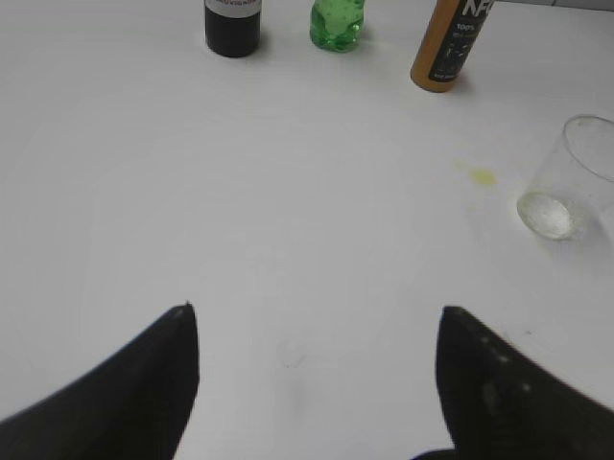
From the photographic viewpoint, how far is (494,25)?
1.921 ft

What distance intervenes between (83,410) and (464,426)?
0.247 ft

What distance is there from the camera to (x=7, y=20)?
50.8 cm

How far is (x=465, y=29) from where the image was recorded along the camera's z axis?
17.17 inches

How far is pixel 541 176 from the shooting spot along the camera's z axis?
1.267 ft

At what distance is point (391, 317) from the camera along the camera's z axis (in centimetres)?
34.2

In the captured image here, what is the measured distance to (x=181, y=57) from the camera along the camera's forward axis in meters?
0.497

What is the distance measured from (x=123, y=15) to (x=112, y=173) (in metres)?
0.235

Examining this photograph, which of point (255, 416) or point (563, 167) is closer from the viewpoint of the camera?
point (255, 416)

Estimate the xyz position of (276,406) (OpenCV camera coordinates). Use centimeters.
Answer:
(-2.1, 12.1, 29.9)

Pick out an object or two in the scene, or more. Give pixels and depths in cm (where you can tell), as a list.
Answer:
- green soda bottle (337, 24): 49.9 cm
- wine bottle (232, 26): 47.4 cm
- NFC bottle (451, 45): 45.1 cm
- transparent cup (568, 182)

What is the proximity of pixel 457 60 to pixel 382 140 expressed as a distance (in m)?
0.111

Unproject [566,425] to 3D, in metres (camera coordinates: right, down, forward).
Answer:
(0.037, 0.031, 0.069)

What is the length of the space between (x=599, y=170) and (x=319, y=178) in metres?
0.230

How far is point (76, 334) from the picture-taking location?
0.315 m

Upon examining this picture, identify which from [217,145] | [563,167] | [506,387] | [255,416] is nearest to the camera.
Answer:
[506,387]

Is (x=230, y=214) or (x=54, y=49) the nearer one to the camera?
(x=230, y=214)

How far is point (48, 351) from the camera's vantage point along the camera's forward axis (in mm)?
307
